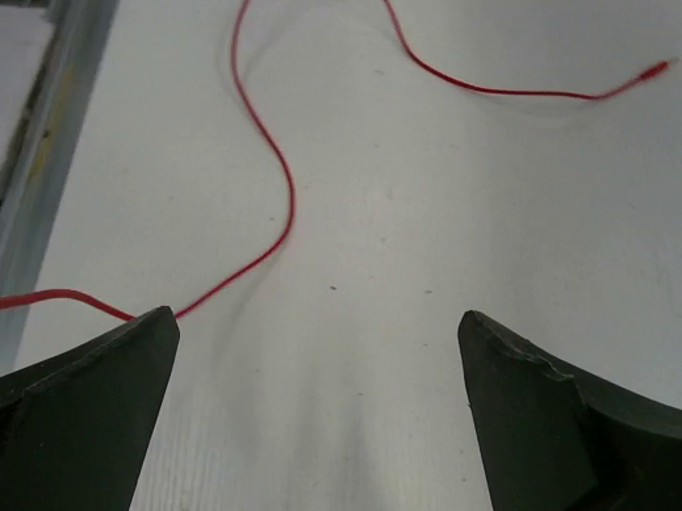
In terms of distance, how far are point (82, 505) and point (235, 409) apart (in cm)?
18.5

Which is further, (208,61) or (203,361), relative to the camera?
(208,61)

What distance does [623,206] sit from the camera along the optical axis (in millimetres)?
346

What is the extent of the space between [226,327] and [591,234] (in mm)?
240

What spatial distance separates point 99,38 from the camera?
385 millimetres

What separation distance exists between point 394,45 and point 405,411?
10.73 inches

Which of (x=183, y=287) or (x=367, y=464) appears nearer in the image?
(x=367, y=464)

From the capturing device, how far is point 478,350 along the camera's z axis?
0.435 feet

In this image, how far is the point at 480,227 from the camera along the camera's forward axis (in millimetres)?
333

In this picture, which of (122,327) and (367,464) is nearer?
(122,327)

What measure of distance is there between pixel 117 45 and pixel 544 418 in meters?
0.397

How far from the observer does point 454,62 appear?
39.3 centimetres

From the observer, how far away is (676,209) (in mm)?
348

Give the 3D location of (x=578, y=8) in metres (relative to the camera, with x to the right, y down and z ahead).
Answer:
(0.196, -0.204, 0.426)

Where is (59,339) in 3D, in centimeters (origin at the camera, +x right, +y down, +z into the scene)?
(-15.8, 4.7, 28.5)

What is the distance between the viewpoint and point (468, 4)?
0.420 metres

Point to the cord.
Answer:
(284, 167)

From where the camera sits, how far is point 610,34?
1.364 feet
